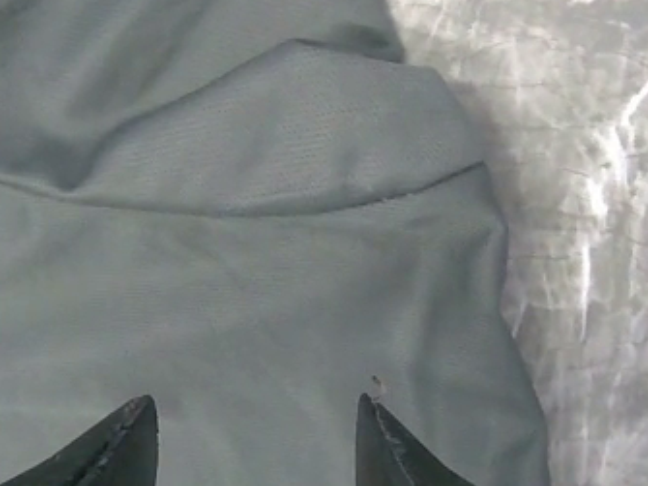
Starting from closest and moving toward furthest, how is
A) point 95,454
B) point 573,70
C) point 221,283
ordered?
1. point 95,454
2. point 573,70
3. point 221,283

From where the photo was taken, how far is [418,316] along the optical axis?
0.686 feet

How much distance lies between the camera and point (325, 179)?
8.31 inches

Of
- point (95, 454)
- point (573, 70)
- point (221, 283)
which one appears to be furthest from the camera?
point (221, 283)

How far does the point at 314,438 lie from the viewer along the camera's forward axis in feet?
0.712

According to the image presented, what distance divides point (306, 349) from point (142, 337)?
5.0cm

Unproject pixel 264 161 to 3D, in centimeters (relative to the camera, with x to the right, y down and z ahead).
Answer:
(-1.7, -2.2, 21.4)

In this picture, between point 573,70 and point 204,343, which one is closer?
point 573,70

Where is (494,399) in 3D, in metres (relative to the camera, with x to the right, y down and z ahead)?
(0.046, 0.043, 0.207)

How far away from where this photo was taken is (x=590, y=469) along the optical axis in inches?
8.02

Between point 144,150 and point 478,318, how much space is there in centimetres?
10.5

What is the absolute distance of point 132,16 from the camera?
0.714 ft

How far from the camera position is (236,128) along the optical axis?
21.5 centimetres

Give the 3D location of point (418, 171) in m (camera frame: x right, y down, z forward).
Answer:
(0.025, -0.019, 0.207)

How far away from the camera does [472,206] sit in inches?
8.05

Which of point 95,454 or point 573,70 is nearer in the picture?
point 95,454

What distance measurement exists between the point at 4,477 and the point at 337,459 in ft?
0.366

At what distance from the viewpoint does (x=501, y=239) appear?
20.4 cm

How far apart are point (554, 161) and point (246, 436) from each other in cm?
11.4

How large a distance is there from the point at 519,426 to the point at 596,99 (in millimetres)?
87

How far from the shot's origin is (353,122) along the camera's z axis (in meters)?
0.209
